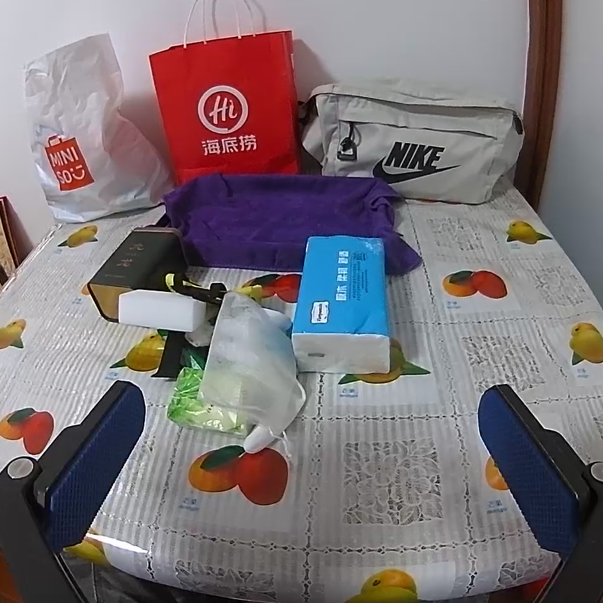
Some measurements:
Which side of the green tissue packet at (184, 410) is the inner side, facing the blue tissue pack, in the image, right or left?
right

Which side edge, left or right, would the white sponge block at (149, 309) leave the frame through if it took the shortest horizontal path out?
left

Would a left-to-right scan of this photo reach the blue tissue pack before the white sponge block at (149, 309)?
no

